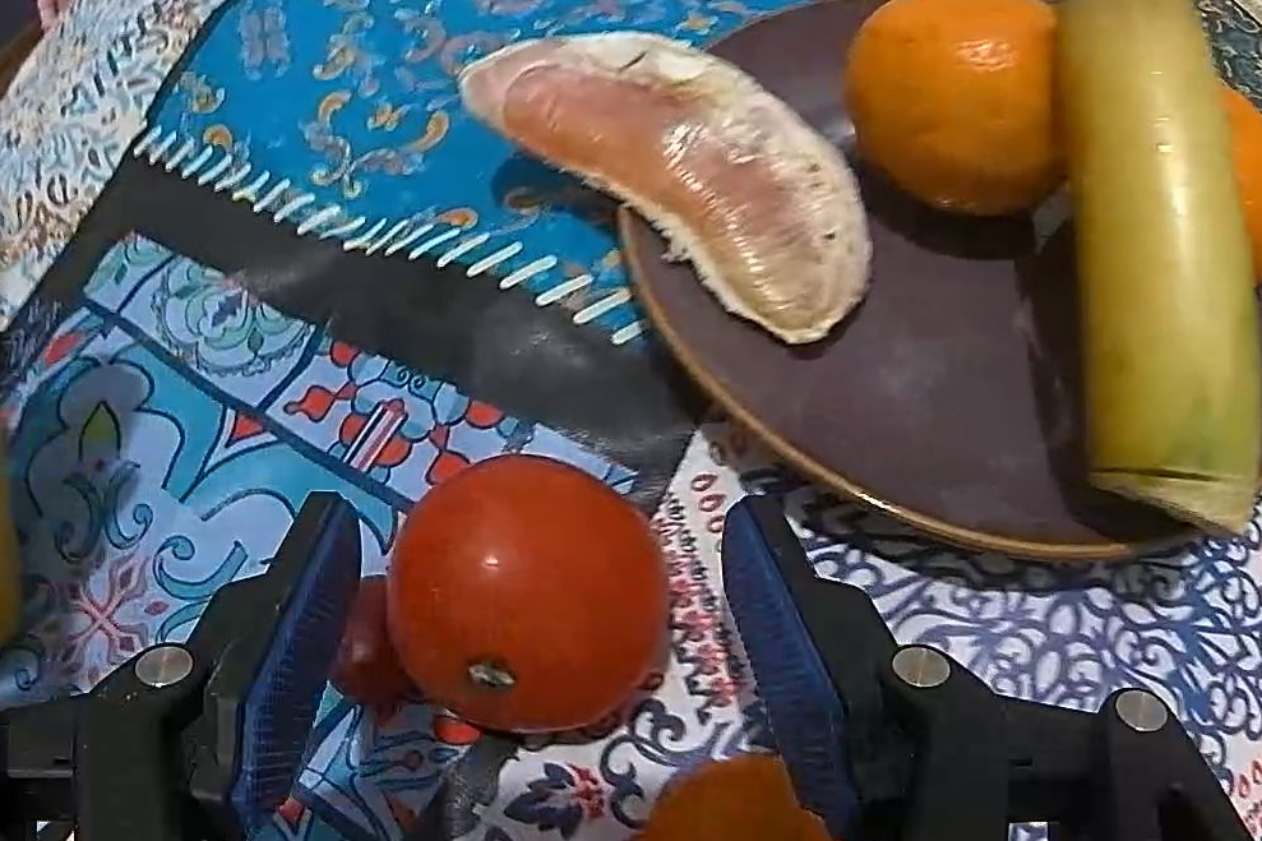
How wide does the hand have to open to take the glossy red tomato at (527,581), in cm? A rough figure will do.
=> 5cm
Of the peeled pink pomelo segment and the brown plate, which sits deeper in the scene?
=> the peeled pink pomelo segment
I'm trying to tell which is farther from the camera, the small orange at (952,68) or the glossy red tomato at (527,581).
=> the small orange
